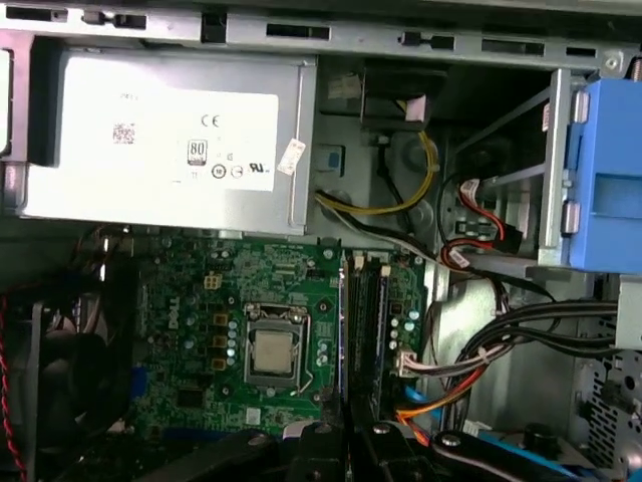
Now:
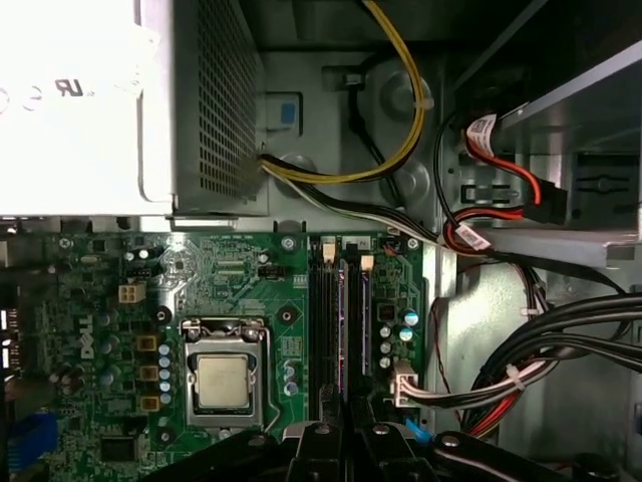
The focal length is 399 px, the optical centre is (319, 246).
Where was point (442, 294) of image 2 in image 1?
[437, 299]
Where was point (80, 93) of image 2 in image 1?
[261, 171]
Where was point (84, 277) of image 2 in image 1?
[176, 268]
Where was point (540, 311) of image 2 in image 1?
[503, 312]
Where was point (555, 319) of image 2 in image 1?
[512, 317]
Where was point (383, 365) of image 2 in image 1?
[391, 346]
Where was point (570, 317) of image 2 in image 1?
[521, 316]
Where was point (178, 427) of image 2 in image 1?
[235, 384]
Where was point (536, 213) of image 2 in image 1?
[500, 245]
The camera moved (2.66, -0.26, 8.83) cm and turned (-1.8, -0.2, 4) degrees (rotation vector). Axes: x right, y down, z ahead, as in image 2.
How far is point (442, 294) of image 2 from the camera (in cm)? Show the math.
Same point in image 1: (437, 299)
Lens distortion: small
Without the rotation = (437, 299) rotated by (1.8, 0.2, -4) degrees = (441, 278)
Parallax in y = 278 - 294 = -16 px
Pixels from centre = 278 - 246 = 32 px
Depth = (focal length * move down - pixels from centre * move ahead) / parallax = (399 * (-0.26) - 32 * 8.83) / (-16) = (-103.74 - 282.56) / (-16) = -386.3 / (-16) = 24.1 cm
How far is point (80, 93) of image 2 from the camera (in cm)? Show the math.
Same point in image 1: (261, 171)
Lens distortion: small
Without the rotation = (261, 171) rotated by (1.8, 0.2, -4) degrees = (257, 162)
Parallax in x = 257 - 80 = 177 px
Pixels from centre = 257 - 319 = -62 px
Depth = (focal length * move right - pixels from centre * move ahead) / parallax = (399 * 2.66 - (-62) * 8.83) / 177 = (1061.34 - (-547.46)) / 177 = 1608.8 / 177 = 9.1 cm
